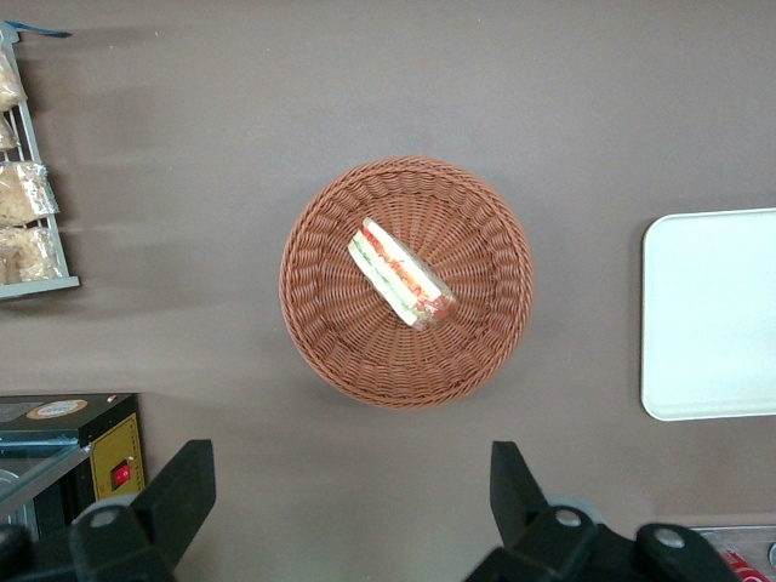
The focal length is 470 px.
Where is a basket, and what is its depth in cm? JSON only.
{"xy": [406, 365], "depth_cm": 59.7}
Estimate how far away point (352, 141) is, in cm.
57.4
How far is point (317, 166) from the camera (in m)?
0.579
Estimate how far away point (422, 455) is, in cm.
62.8
